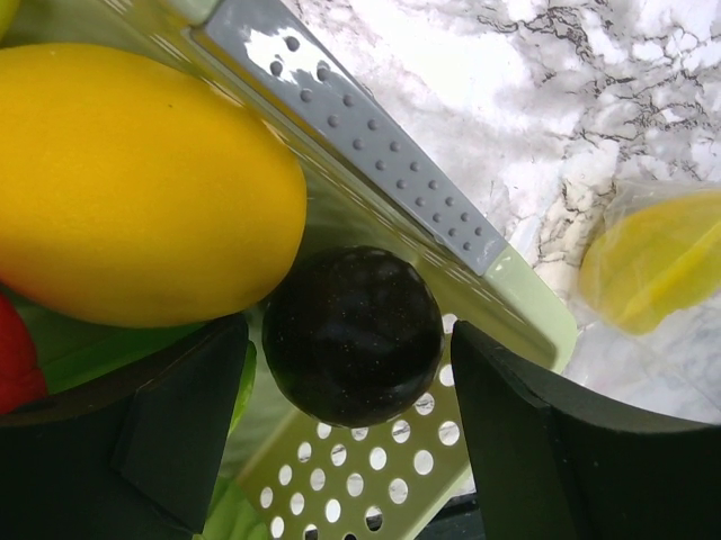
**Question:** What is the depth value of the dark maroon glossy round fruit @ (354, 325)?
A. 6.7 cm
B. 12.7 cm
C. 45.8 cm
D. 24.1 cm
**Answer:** B. 12.7 cm

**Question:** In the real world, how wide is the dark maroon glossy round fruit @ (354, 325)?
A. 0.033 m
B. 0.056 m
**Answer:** B. 0.056 m

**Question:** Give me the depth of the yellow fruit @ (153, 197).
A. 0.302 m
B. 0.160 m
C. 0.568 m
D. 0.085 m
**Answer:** D. 0.085 m

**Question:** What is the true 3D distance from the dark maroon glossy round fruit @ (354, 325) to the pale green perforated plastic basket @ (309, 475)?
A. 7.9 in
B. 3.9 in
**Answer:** B. 3.9 in

